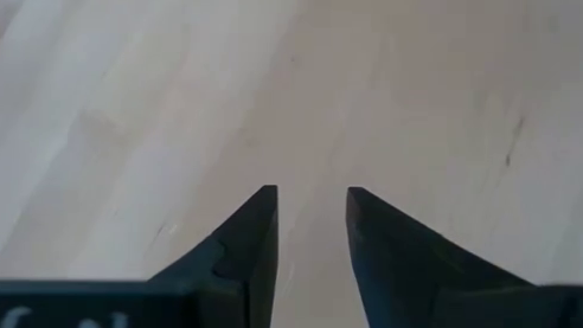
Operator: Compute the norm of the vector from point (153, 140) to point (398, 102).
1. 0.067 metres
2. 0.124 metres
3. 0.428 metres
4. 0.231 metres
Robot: 2.
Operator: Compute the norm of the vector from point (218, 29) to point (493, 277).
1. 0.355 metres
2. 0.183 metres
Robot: 2.
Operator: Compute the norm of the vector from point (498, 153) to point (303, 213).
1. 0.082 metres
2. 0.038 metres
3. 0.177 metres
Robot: 1.
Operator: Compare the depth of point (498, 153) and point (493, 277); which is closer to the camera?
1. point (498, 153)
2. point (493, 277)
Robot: 2.
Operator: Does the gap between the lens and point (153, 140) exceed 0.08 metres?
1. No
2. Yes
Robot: 2.
